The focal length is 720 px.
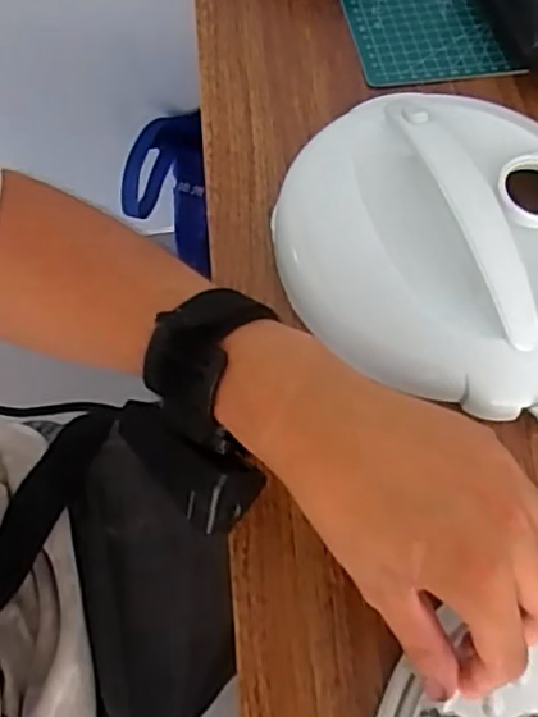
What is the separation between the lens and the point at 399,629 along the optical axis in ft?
1.01

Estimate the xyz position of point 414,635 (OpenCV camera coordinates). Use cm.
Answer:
(5.9, 10.7, 30.7)

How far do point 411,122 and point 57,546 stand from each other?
0.34 m

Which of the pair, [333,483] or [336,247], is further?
[336,247]

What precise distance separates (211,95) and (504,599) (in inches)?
14.33

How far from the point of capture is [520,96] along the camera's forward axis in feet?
1.58

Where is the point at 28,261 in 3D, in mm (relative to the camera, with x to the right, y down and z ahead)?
(-106, -45, 321)

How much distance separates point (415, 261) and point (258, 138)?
149 millimetres

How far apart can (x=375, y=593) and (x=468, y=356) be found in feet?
0.45

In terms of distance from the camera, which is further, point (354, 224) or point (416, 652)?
point (354, 224)

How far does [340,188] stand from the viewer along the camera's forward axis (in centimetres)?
41.8

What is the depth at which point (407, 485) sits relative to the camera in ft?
0.90

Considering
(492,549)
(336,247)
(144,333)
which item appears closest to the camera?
(492,549)

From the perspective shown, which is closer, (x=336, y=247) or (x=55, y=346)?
(x=55, y=346)

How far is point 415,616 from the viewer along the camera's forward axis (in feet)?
0.99

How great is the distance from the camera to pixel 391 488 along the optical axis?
27.3cm

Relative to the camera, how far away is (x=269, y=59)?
504mm

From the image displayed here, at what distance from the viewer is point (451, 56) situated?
49.7cm

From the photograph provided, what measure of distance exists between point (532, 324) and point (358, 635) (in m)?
0.17

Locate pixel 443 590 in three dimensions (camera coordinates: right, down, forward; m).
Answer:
(0.064, 0.081, 0.276)

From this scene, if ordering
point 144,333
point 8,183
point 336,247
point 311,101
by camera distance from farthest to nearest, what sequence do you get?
point 311,101
point 336,247
point 8,183
point 144,333

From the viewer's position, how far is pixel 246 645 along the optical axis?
1.148 feet

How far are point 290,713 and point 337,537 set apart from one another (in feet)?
0.33
